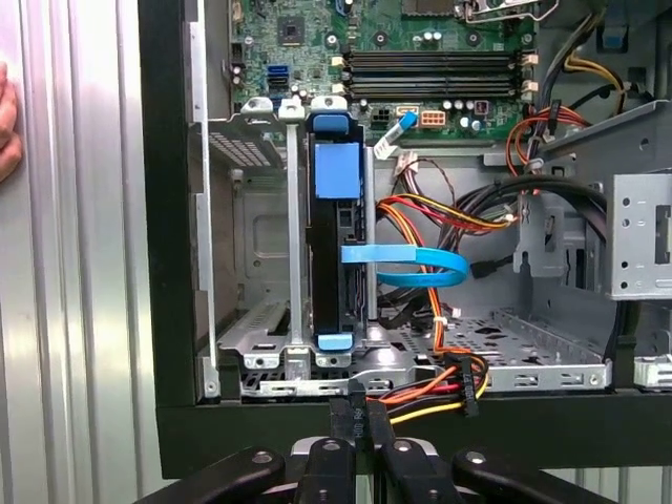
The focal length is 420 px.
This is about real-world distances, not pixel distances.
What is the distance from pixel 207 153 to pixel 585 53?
0.331 m

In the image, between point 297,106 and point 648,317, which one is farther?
point 648,317

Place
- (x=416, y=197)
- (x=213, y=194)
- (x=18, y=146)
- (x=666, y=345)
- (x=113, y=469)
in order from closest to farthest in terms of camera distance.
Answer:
(x=666, y=345) < (x=213, y=194) < (x=416, y=197) < (x=18, y=146) < (x=113, y=469)

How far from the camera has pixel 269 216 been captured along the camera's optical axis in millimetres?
353

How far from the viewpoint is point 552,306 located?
320 millimetres

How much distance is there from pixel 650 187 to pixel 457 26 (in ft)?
0.693

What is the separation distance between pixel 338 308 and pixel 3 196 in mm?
331

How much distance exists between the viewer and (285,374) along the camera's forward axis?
0.205 metres

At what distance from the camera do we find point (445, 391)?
6.63 inches

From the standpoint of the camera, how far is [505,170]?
0.350 meters

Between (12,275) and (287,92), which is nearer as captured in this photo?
(287,92)

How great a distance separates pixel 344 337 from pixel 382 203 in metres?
0.147

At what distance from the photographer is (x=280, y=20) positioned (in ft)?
1.081

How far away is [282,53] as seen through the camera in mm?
331

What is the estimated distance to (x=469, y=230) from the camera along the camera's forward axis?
0.291 m

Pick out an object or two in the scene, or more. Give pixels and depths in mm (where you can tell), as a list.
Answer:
- disk [338,242]: 205 mm
- blue flat cable [431,279]

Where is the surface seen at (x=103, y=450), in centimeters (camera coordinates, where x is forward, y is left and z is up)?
(37.0, 21.0, -17.5)

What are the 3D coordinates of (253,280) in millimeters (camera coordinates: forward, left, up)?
(355, 70, -20)
